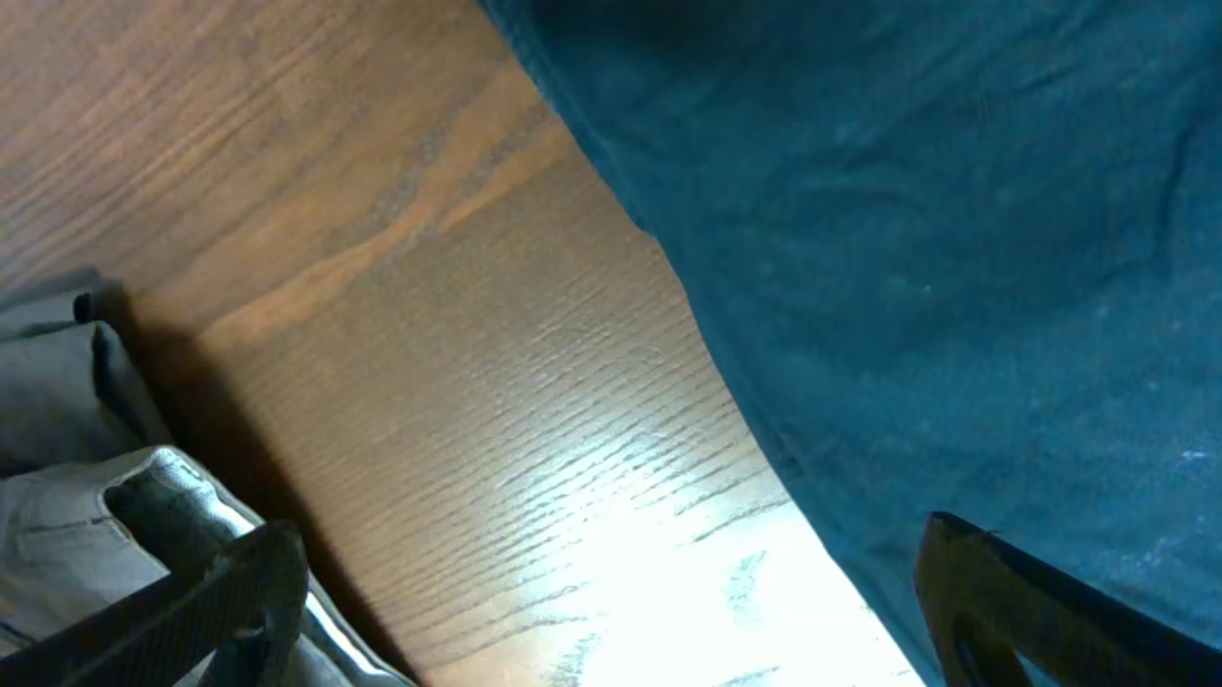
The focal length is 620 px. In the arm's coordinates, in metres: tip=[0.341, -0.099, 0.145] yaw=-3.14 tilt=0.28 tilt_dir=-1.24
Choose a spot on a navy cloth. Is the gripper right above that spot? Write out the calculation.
Navy cloth: at (913, 172)
Spot straight below the gripper: (643, 365)
Gap right in the image ≈ 0.095 m
Gap up in the image ≈ 0.074 m
Image right, in the arm's axes = (cos(yaw), sin(yaw)) = (cos(-3.14), sin(-3.14)) = (-1.000, -0.002)
Image up, in the arm's axes = (-sin(yaw), cos(yaw)) = (0.002, -1.000)
Move = gap right · image right + gap up · image up = 0.095 · (-1.000, -0.002) + 0.074 · (0.002, -1.000) = (-0.095, -0.074) m
Target = tip + move = (0.341, -0.099) + (-0.095, -0.074) = (0.246, -0.173) m
Length of the move = √((-0.095)² + (-0.074)²) = 0.120 m
Lined up (within 0.02 m)? 0.120 ≥ 0.02, so no
